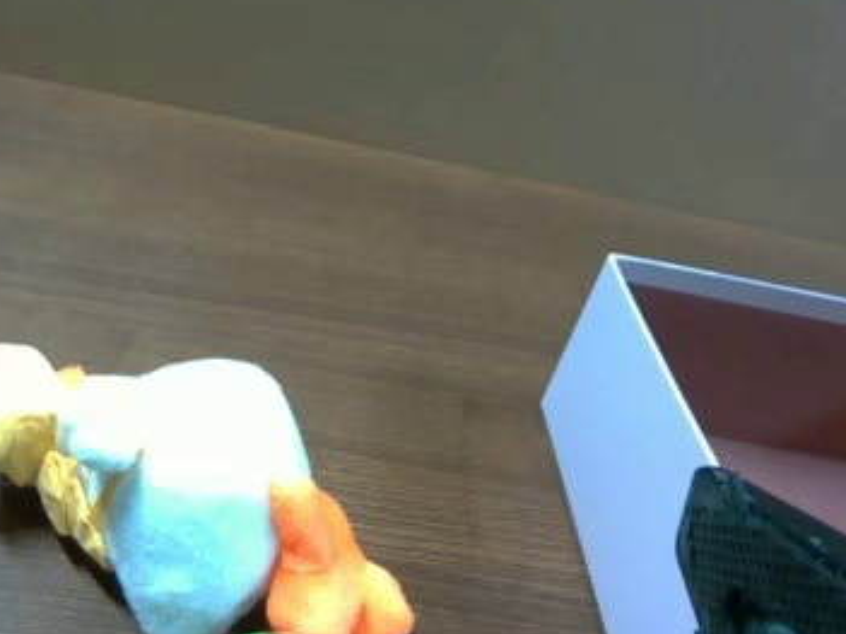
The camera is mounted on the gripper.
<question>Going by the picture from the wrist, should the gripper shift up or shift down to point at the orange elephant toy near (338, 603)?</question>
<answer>down</answer>
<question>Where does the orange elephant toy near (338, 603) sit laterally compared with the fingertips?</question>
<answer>right: 0.9 cm</answer>
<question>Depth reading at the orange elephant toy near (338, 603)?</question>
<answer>around 24.2 cm</answer>
